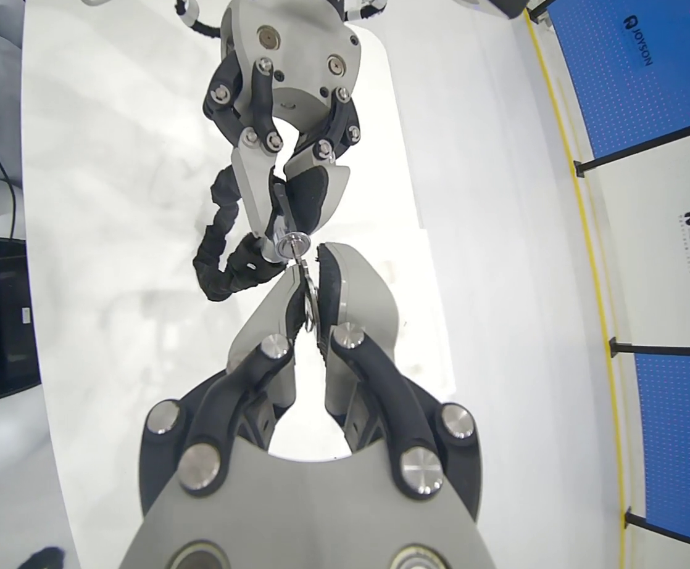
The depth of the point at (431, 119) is 153.3cm.
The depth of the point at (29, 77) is 28.8cm.
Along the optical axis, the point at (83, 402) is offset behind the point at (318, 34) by 16.5cm.
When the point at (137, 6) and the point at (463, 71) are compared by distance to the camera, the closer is the point at (137, 6).
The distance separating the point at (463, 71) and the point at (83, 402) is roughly 227.9cm.
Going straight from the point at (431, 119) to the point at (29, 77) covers 162.7cm.
